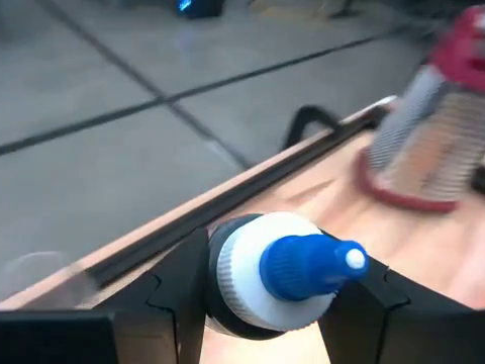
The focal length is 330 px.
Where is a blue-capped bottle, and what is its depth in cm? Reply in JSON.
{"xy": [283, 267], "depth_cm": 6.9}
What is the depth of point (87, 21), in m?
2.981
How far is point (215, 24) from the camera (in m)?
3.430
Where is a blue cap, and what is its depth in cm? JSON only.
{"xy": [310, 263], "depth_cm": 6.4}
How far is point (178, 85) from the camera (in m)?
2.403
